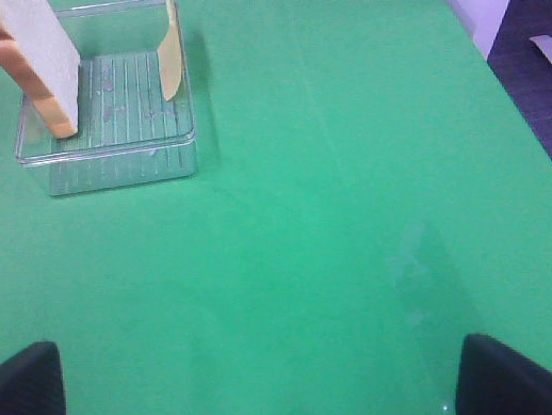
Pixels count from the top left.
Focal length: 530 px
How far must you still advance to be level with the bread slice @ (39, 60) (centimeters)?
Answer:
33.9
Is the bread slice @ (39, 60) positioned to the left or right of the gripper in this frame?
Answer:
left
